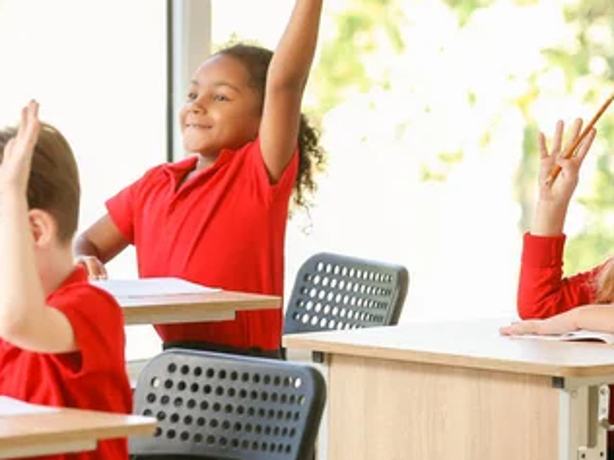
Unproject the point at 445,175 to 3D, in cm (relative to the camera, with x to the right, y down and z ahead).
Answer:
(34, -13, 811)

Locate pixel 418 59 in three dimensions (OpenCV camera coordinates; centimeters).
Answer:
(27, -41, 800)

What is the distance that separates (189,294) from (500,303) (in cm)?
259

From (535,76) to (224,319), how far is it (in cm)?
259

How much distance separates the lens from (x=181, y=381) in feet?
15.5

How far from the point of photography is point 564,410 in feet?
15.3

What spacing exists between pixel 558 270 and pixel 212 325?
770 millimetres

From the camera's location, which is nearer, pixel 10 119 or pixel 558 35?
pixel 10 119

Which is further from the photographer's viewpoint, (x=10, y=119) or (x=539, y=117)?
(x=539, y=117)

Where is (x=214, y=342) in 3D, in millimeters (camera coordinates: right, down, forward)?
(-171, 209, 6117)

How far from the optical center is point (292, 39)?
611cm

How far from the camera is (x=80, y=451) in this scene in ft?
13.0

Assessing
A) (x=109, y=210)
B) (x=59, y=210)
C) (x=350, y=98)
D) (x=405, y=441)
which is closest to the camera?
(x=59, y=210)

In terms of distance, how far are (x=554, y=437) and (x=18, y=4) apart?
263cm

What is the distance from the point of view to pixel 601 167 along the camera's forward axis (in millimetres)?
8547

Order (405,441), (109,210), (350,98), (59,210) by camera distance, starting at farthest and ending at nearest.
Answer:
1. (350,98)
2. (109,210)
3. (405,441)
4. (59,210)

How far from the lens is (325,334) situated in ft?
17.1

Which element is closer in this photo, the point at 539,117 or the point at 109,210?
the point at 109,210

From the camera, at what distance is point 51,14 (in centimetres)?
713

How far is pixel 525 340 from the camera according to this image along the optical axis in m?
5.19

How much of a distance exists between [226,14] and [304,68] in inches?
54.0

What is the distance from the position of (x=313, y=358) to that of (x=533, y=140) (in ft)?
10.3

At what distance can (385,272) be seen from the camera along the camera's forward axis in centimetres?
627
